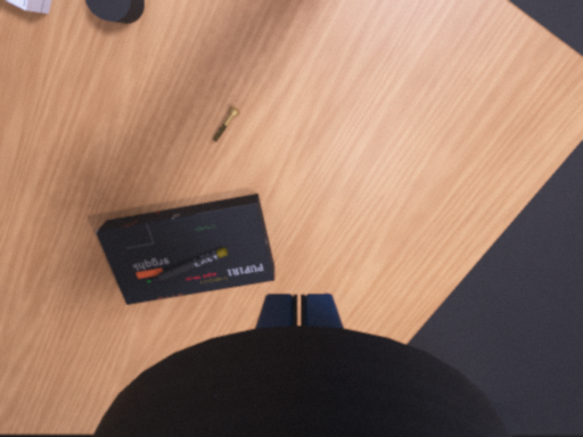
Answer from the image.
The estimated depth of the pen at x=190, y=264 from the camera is 42 cm.
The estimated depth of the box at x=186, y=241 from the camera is 42 cm.
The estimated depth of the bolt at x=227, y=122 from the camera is 39 cm.
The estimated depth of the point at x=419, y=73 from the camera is 39 cm.
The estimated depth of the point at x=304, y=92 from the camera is 39 cm.
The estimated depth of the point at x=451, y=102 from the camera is 40 cm.
